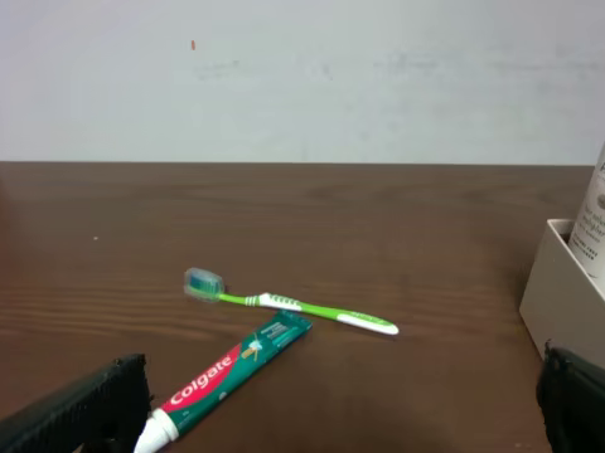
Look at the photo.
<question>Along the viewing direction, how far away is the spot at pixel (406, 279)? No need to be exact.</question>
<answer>Approximately 38 cm.</answer>
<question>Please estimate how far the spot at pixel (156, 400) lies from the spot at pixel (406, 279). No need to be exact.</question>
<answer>Approximately 23 cm.</answer>
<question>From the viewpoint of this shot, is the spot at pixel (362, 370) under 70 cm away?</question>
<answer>Yes.</answer>
